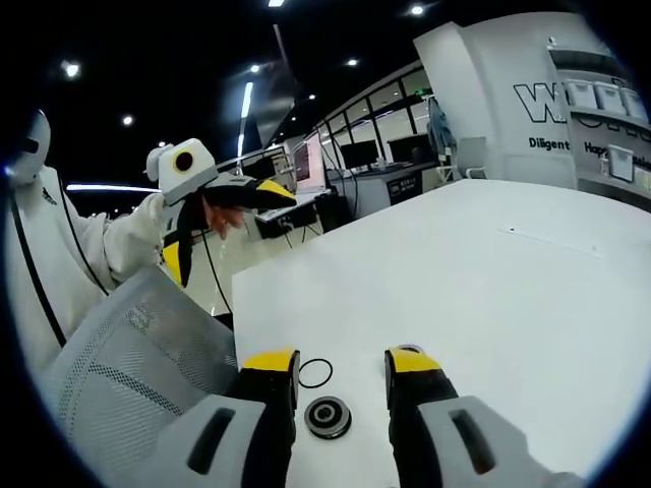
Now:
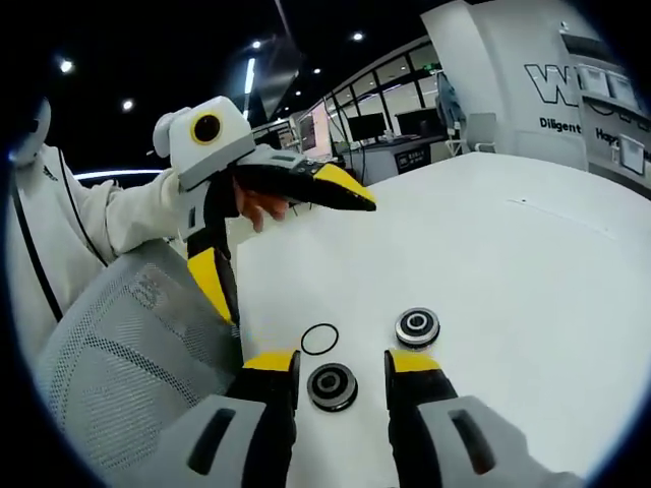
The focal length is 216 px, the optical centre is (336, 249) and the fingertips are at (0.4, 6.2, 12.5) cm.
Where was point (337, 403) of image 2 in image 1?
[333, 432]
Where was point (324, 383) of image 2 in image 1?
[321, 414]
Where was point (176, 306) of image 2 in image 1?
[171, 332]
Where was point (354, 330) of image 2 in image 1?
[346, 363]
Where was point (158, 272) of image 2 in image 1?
[157, 301]
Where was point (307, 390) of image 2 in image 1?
[304, 421]
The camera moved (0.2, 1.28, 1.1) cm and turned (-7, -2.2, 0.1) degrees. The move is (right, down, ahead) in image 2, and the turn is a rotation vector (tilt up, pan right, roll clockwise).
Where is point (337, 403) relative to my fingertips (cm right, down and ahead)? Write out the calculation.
In image 1: (333, 432)
Lens distortion: too large to triangulate
Depth ≈ 13.6 cm
Right of the camera ≈ 0.1 cm
Down from the camera ≈ 12.0 cm
Offset = (right, down, depth) - fingertips = (0.1, 12.0, 13.6) - (0.4, 6.2, 12.5) = (-0.3, 5.8, 1.1) cm
Would closing now pinch that exact spot? no
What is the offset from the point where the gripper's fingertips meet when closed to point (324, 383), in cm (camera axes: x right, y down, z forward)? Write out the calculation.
In image 1: (321, 414)
Lens distortion: too large to triangulate
Depth ≈ 15.3 cm
Right of the camera ≈ -1.0 cm
Down from the camera ≈ 11.1 cm
Offset = (right, down, depth) - fingertips = (-1.0, 11.1, 15.3) - (0.4, 6.2, 12.5) = (-1.4, 4.9, 2.8) cm
Would closing now pinch that exact spot? no
